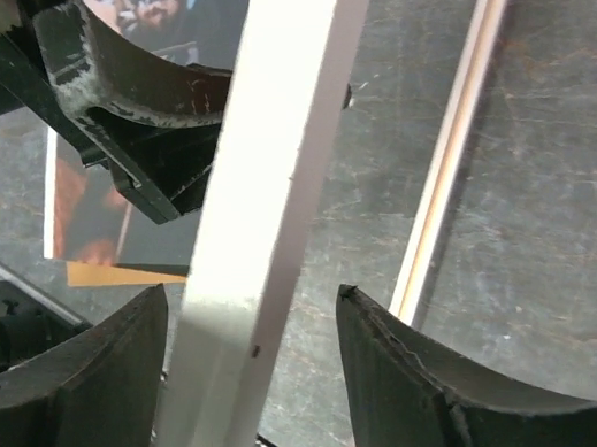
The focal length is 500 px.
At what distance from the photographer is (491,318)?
40.5 cm

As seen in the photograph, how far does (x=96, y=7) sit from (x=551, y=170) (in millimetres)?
511

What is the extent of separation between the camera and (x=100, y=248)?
1.857 feet

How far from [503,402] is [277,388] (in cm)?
43.7

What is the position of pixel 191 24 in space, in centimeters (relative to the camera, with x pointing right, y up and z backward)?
(-11.3, 20.7, -51.7)

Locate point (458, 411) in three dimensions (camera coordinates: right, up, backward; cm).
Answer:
(2.1, -2.5, -6.6)

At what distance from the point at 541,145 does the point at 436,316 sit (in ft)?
0.510

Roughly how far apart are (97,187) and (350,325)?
50.6 centimetres

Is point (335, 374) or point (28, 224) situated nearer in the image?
point (335, 374)

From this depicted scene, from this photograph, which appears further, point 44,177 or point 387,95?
point 44,177

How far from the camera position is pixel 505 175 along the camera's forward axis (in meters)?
0.403

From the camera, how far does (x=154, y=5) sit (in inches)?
21.10

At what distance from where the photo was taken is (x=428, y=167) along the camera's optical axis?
0.426 meters

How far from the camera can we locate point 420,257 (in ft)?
1.393

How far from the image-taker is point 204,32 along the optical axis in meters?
0.511

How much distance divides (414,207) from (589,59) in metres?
0.163

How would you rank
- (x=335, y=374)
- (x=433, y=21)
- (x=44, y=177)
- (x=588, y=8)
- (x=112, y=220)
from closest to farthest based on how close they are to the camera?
(x=588, y=8), (x=433, y=21), (x=335, y=374), (x=112, y=220), (x=44, y=177)

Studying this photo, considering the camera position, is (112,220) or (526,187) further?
(112,220)

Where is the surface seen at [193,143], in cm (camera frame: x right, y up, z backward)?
(-3.4, 2.6, -15.9)

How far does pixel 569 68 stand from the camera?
387 millimetres

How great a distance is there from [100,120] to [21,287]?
61.4cm

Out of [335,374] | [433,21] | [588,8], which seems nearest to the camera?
[588,8]

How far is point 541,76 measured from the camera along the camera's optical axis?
0.394 meters
